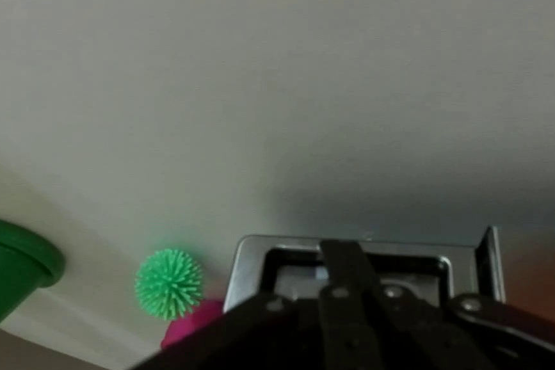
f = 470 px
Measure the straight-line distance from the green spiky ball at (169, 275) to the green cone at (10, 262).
roughly 10.5cm
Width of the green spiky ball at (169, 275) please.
roughly 3.6cm
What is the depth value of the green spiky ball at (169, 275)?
roughly 25.0cm
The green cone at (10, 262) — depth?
roughly 28.0cm
